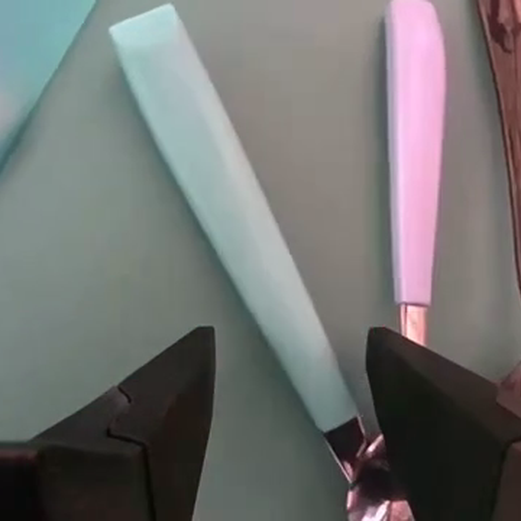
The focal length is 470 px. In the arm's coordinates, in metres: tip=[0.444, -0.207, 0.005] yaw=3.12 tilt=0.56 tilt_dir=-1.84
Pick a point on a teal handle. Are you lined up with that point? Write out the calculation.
Teal handle: pixel (311, 368)
Where the gripper would land: (293, 346)
Gap right in the picture ≈ 0.003 m
Gap up in the picture ≈ -0.004 m
Picture right, in the arm's axes = (cos(yaw), sin(yaw)) = (cos(3.12), sin(3.12)) = (-1.000, 0.022)
Picture up, in the arm's axes = (-sin(yaw), cos(yaw)) = (-0.022, -1.000)
Move = gap right × picture right + gap up × picture up = 0.003 × (-1.000, 0.022) + (-0.004) × (-0.022, -1.000) = (-0.003, 0.004) m
Target = tip + move = (0.444, -0.207) + (-0.003, 0.004) = (0.441, -0.203) m
Distance to move = √((-0.003)² + 0.004²) = 0.005 m
Lined up (within 0.02 m)? 0.005 < 0.02, so yes
